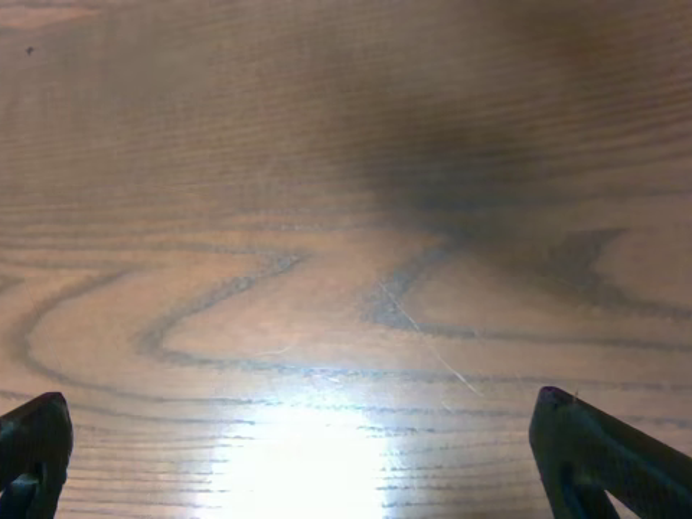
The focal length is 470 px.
what's the gap in depth from the surface at (616, 488) to the surface at (95, 193)
I need it in m. Number only.
=> 0.207
Find the depth of the surface at (467, 284). I need it in m. Number only.
=> 0.249
From the camera's point of view, is the surface at (534, 351) more than 0.14 meters away? Write 1 for yes and 0 for no.
=> 1
Need depth of the surface at (369, 147) from the camera. I need it in m. Number only.
=> 0.263
The surface at (58, 221) — depth? I need it in m. Number only.
=> 0.285
Depth to the surface at (49, 95), please. I need it in m. Number only.
=> 0.295
Estimate how far the surface at (534, 351) lies from the surface at (58, 221) in the physical scene. I need it in m. Number only.
=> 0.291
